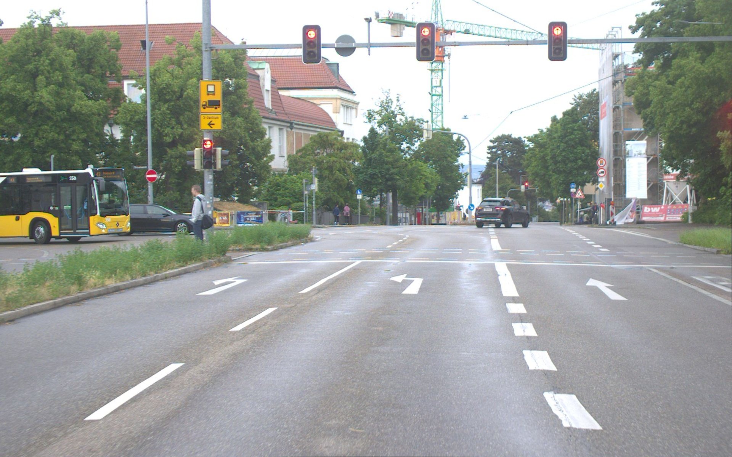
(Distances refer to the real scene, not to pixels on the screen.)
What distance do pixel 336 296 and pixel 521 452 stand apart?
11740 mm

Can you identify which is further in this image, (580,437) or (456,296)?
(456,296)

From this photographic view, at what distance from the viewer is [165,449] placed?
785 cm

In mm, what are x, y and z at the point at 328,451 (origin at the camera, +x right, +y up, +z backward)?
(-209, -1357, -7850)

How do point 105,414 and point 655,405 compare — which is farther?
point 655,405

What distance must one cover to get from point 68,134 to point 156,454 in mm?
73508

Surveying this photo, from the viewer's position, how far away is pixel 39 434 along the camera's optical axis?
27.6ft

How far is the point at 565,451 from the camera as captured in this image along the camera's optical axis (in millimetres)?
7915

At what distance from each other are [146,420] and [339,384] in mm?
2256

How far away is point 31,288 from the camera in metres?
20.5

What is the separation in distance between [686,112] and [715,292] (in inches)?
1750

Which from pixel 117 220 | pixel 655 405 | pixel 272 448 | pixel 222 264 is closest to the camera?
pixel 272 448

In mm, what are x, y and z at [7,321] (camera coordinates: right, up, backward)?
(-4446, -1220, -16313)

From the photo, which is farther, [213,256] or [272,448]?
[213,256]

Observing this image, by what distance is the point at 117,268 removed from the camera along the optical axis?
23469 millimetres

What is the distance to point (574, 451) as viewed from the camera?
25.9 feet

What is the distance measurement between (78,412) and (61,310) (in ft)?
31.0

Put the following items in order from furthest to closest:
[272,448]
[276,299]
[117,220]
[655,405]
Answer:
[117,220], [276,299], [655,405], [272,448]

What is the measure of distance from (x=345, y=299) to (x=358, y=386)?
8.56 m

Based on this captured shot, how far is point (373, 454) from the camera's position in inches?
304

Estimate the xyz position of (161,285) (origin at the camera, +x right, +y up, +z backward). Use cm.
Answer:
(-360, -109, -2332)

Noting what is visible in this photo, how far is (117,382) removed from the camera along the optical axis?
10722 millimetres

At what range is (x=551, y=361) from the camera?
482 inches
